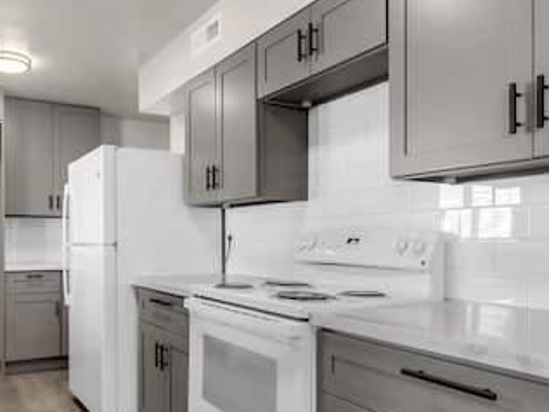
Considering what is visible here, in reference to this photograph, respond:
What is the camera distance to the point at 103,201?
119 inches

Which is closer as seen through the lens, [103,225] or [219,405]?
[219,405]

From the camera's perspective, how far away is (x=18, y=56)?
136 inches

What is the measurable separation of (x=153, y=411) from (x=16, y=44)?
258 centimetres

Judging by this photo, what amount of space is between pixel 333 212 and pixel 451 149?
91 centimetres

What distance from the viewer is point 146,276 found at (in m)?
3.15

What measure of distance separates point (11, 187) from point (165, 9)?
93.8 inches

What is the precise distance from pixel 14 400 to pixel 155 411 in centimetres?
139

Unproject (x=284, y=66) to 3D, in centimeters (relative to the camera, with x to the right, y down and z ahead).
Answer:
(3, -63, 248)

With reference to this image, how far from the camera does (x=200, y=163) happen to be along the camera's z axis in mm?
3130

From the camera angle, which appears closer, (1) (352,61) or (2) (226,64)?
(1) (352,61)

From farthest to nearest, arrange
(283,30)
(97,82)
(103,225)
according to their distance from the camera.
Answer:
(97,82) > (103,225) > (283,30)

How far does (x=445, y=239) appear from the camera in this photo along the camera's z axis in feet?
6.94

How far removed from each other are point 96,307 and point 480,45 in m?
2.44

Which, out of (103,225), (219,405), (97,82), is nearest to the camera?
(219,405)

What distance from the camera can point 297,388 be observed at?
1.74 m

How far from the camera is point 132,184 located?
3144 mm

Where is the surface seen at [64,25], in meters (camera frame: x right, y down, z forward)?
(-1.31, -1.13, 3.19)

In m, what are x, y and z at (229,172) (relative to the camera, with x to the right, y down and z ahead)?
(-0.25, -0.18, 2.86)

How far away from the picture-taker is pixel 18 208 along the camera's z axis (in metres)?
4.47

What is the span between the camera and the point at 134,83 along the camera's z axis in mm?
4402

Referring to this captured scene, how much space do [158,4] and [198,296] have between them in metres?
1.74

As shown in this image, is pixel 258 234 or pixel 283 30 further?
pixel 258 234
